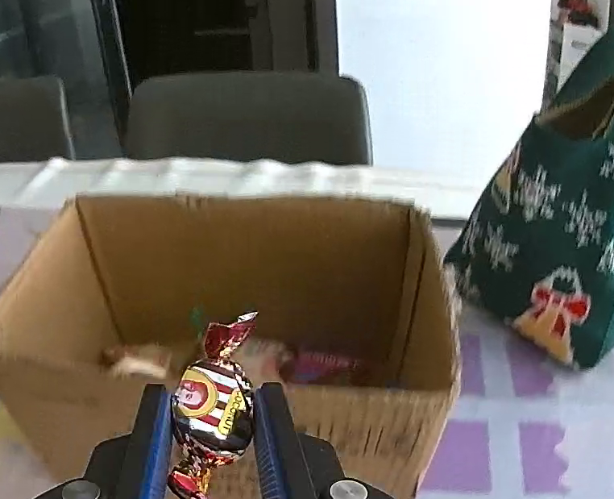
the spot at pixel (56, 241) camera range - 28.9 cm.
more distant: the spot at pixel (229, 64) or the spot at pixel (597, 80) - The spot at pixel (229, 64).
true distance the spot at pixel (597, 80) to the spot at pixel (229, 64) - 320.6 cm.
farther from lens, the spot at pixel (316, 60) or the spot at pixel (48, 116) - The spot at pixel (316, 60).
the spot at pixel (153, 427) → the spot at pixel (197, 308) length - 27.0 cm.
the spot at pixel (153, 427) z-depth - 9.5 cm.
